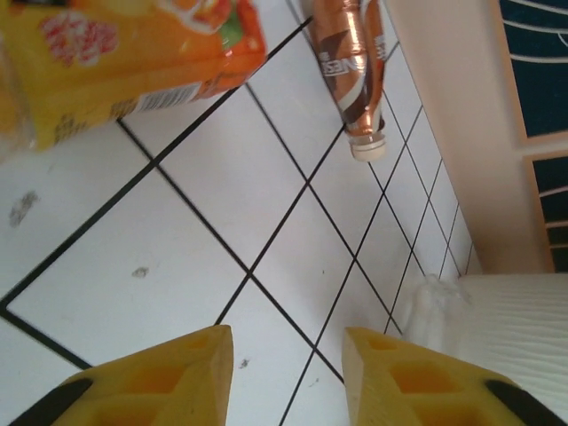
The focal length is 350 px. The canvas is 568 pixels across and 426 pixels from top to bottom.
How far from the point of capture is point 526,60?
0.457 metres

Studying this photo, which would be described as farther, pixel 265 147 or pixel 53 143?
pixel 265 147

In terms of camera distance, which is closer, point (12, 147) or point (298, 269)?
point (12, 147)

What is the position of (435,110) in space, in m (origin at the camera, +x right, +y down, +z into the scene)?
(0.243, -0.166, 0.554)

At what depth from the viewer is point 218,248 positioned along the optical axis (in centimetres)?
23.1

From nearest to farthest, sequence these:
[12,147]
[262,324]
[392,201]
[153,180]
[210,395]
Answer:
1. [210,395]
2. [12,147]
3. [153,180]
4. [262,324]
5. [392,201]

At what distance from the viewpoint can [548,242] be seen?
636 mm

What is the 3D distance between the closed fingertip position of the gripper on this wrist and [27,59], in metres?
0.116

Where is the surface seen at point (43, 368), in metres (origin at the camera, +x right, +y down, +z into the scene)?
(-0.107, 0.069, 0.156)

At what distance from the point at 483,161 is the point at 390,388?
622 millimetres

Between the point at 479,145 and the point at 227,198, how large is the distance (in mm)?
495

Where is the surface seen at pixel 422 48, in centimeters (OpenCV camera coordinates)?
(20.1, -24.0, 50.2)

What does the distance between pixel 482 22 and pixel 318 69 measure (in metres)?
0.280

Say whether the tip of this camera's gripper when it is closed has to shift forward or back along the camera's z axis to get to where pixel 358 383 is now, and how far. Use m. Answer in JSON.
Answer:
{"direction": "back", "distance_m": 0.018}

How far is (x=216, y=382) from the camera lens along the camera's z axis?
7.8cm

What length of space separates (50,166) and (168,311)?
98 millimetres

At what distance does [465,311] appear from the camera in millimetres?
514

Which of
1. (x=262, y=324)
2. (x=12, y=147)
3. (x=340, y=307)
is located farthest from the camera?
(x=340, y=307)

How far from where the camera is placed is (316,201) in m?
0.312

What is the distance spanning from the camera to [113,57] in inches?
5.07

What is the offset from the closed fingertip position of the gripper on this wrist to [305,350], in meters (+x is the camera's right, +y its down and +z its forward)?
(0.018, 0.077, 0.194)

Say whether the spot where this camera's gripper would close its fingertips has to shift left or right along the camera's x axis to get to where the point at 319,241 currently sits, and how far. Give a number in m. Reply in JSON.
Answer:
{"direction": "right", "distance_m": 0.031}

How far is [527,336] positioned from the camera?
1.464 feet

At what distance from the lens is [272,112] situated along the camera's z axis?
278 mm

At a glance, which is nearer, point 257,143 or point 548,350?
point 257,143

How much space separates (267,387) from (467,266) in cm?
50.6

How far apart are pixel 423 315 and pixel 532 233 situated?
33.3cm
